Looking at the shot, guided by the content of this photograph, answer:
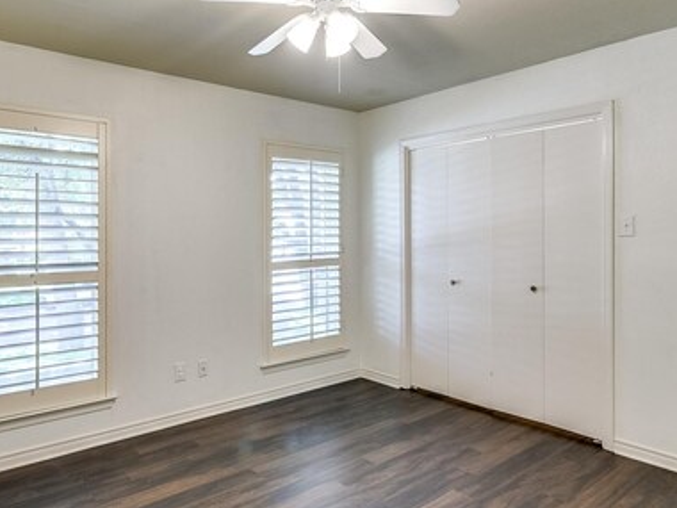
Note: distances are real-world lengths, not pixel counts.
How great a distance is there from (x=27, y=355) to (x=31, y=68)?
1.61 metres

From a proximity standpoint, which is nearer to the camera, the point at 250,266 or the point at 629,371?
the point at 629,371

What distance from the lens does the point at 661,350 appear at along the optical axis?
298 centimetres

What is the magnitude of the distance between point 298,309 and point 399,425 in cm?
116

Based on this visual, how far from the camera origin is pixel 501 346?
12.2ft

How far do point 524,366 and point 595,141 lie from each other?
1.51 metres

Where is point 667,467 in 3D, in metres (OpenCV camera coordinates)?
(1.75, 1.15, 2.97)

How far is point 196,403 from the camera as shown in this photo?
139 inches

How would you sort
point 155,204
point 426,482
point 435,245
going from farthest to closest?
point 435,245 > point 155,204 > point 426,482

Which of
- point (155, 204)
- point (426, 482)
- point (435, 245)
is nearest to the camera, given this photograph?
point (426, 482)

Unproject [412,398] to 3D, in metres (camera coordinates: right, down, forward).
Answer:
(0.56, 1.12, 4.11)

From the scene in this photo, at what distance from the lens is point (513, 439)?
11.0 ft

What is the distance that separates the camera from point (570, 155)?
3.31 m

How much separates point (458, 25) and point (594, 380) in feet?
7.27

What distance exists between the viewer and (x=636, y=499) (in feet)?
8.66

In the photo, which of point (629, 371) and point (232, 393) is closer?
point (629, 371)

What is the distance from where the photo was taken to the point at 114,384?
123 inches

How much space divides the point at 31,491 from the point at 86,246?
1.31 metres

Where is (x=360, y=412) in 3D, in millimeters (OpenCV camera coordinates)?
(147, 1136, 3759)

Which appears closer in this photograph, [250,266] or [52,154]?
[52,154]

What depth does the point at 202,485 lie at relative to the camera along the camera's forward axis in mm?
2635

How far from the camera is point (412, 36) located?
2.77 metres

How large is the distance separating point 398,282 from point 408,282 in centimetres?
9
